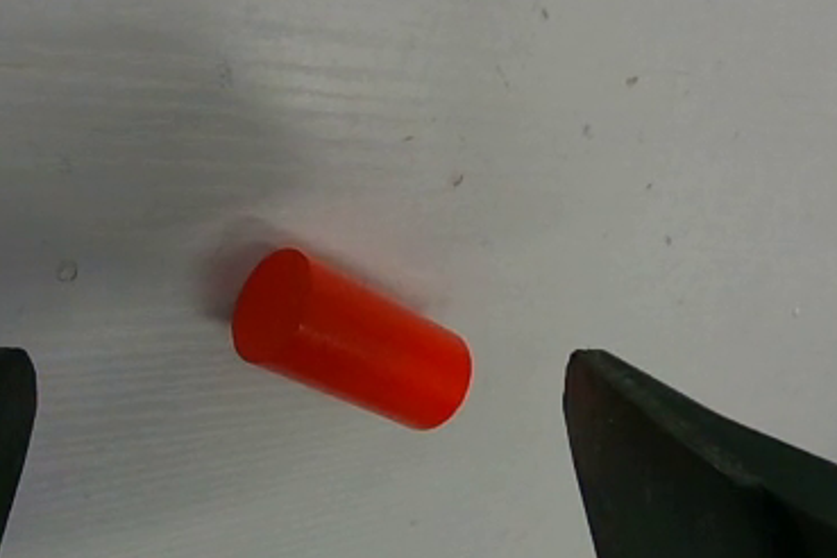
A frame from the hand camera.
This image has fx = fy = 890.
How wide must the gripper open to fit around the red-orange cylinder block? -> 2.2 centimeters
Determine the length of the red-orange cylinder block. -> 5.3 centimeters
